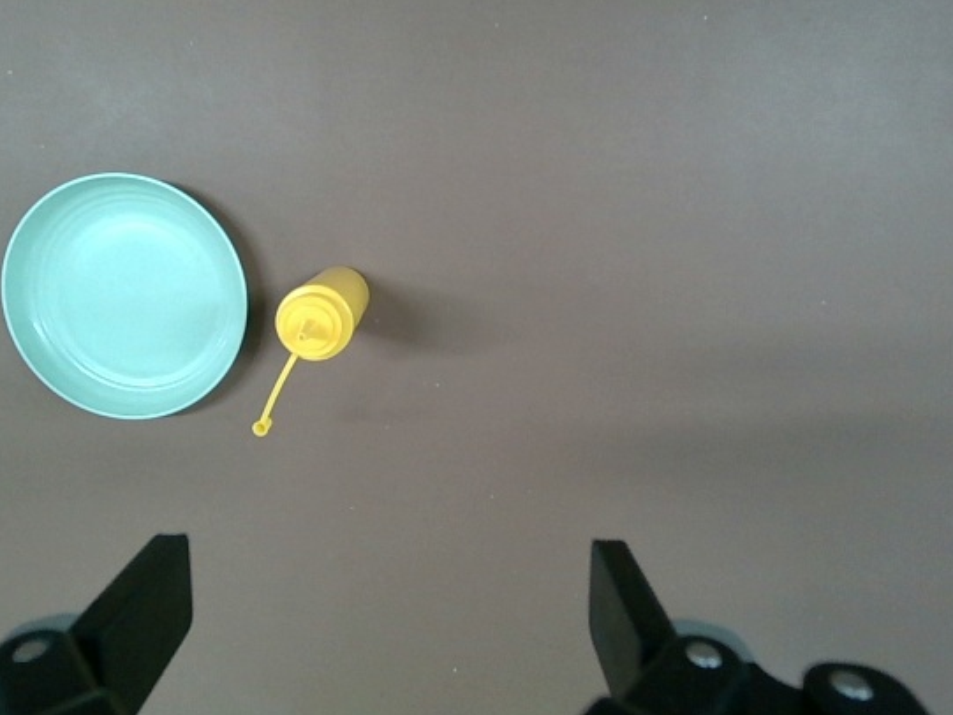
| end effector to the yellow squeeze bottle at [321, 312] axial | 24.9 centimeters |
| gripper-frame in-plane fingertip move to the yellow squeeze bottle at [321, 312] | 5.8 centimeters to the left, 2.7 centimeters up |
